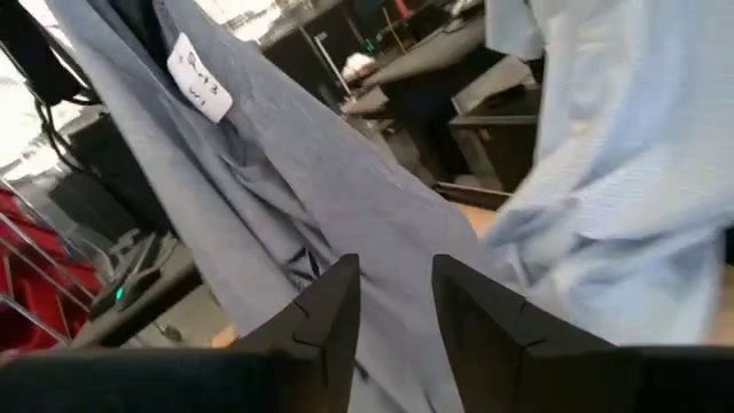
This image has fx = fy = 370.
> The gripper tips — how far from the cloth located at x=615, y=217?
0.282 metres.
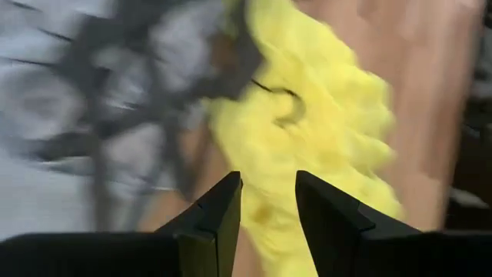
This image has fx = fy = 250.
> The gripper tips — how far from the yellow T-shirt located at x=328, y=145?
0.257 metres.
